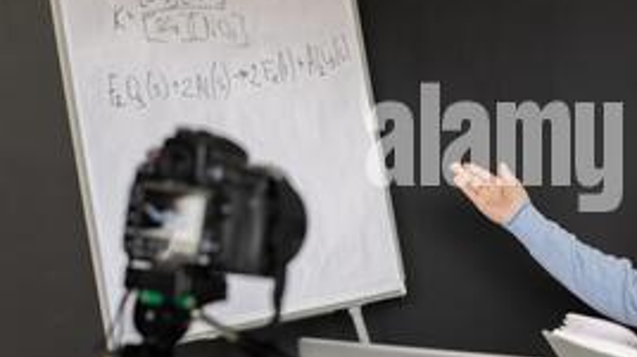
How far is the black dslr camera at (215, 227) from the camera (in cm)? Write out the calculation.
Edges: (124, 219), (307, 219)
Physical size ≈ 23.2 cm
Size in the image = 307 − 124 = 183 px
Focal length ≈ 1440 px
Distance from the camera = focal length × physical size / size in the image = 1440 × 23.2 / 183 = 182.6 cm
